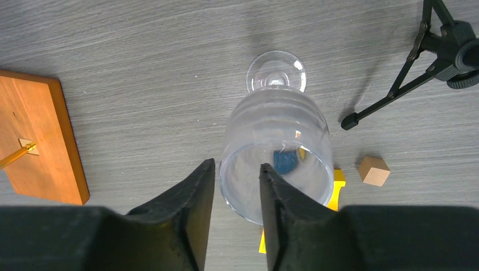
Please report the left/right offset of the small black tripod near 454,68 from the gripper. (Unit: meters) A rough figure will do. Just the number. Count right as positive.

0.16

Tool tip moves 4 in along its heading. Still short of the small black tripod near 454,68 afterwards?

No

